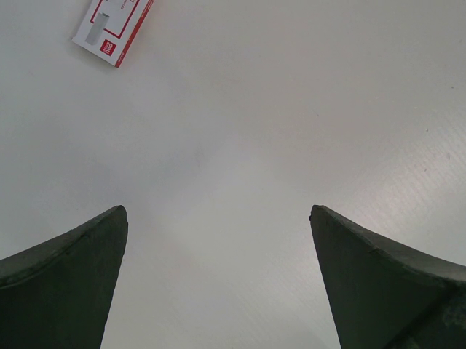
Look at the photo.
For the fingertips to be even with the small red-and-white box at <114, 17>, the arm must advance 6.7 inches.
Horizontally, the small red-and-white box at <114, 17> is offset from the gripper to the left.
